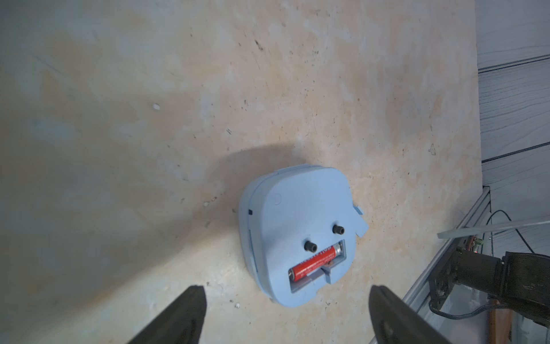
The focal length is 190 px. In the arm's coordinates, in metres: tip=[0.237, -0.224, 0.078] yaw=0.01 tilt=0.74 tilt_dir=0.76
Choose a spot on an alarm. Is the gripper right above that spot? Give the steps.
Alarm: at (300, 208)
Going straight down, the gripper lands at: (235, 252)
Gap right in the image ≈ 0.033 m
Gap up in the image ≈ 0.032 m
Image right, in the arm's axes = (cos(yaw), sin(yaw)) = (cos(0.01), sin(0.01)) = (1.000, 0.010)
Image up, in the arm's axes = (-sin(yaw), cos(yaw)) = (-0.010, 1.000)
Move = gap right * image right + gap up * image up = 0.033 * (1.000, 0.010) + 0.032 * (-0.010, 1.000) = (0.033, 0.032) m
New position = tip + move = (0.237, -0.224) + (0.033, 0.032) = (0.270, -0.192) m
Distance to move = sqrt(0.033^2 + 0.032^2) = 0.046 m
Lined up (within 0.02 m)? 0.046 >= 0.02, so no
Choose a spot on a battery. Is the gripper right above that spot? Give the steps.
Battery: at (316, 264)
Going straight down, the gripper lands at: (235, 252)
Gap right in the image ≈ 0.050 m
Gap up in the image ≈ -0.007 m
Image right, in the arm's axes = (cos(yaw), sin(yaw)) = (cos(0.01), sin(0.01)) = (1.000, 0.010)
Image up, in the arm's axes = (-sin(yaw), cos(yaw)) = (-0.010, 1.000)
Move = gap right * image right + gap up * image up = 0.050 * (1.000, 0.010) + (-0.007) * (-0.010, 1.000) = (0.050, -0.007) m
New position = tip + move = (0.237, -0.224) + (0.050, -0.007) = (0.287, -0.231) m
Distance to move = sqrt(0.050^2 + (-0.007)^2) = 0.050 m
Lined up (within 0.02 m)? 0.050 >= 0.02, so no
